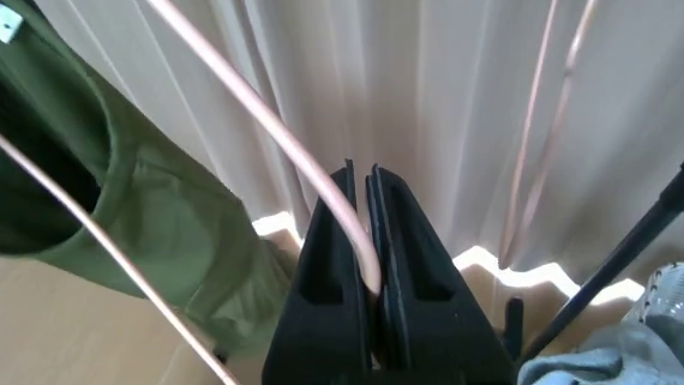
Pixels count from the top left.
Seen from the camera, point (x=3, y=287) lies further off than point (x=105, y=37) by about 21.1 inches.
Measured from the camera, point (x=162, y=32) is 28.8 inches away.
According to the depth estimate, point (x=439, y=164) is 37.9 inches from the camera.
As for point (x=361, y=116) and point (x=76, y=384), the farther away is point (x=76, y=384).
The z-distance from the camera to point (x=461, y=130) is 33.7 inches.
